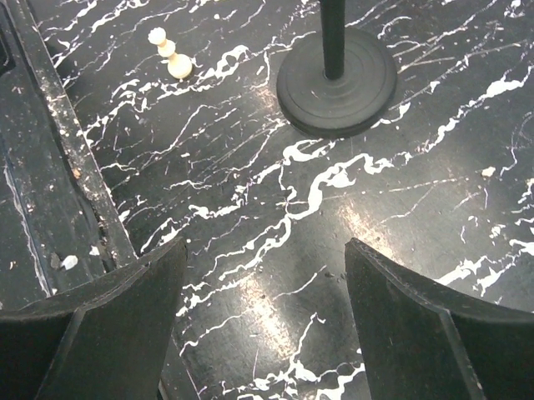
1. Would the round-based stand near (337,82) remain out ahead of the end effector after it moves 0.47 m forward?
no
2. What's the along-axis gap between the gripper tips and the tiny beige peg near (171,57)? (in m) Leave out the unit.
0.244
3. Is the robot's tool lined up with the round-based stand near (337,82), allowing 0.03 m of error?
no
4. Is the tiny beige peg near (171,57) rightward of where the gripper currently is?
no
